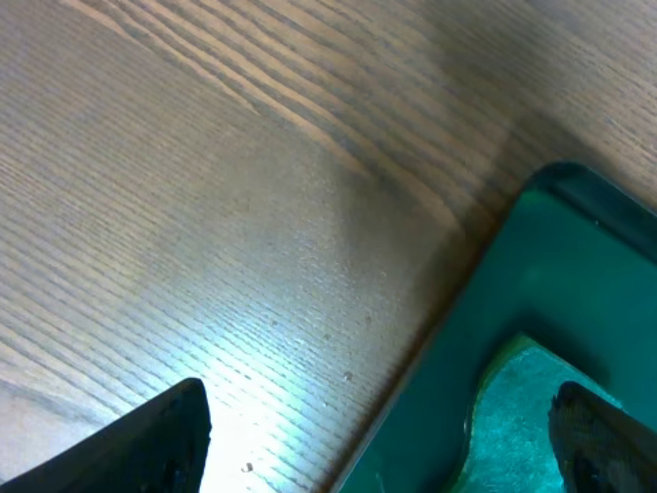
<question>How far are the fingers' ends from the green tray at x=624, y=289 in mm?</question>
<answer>220 millimetres</answer>
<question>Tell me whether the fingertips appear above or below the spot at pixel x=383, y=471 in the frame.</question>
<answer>above</answer>
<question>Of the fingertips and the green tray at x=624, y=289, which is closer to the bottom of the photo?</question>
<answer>the fingertips</answer>
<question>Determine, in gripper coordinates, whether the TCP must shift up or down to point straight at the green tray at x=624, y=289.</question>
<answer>down</answer>
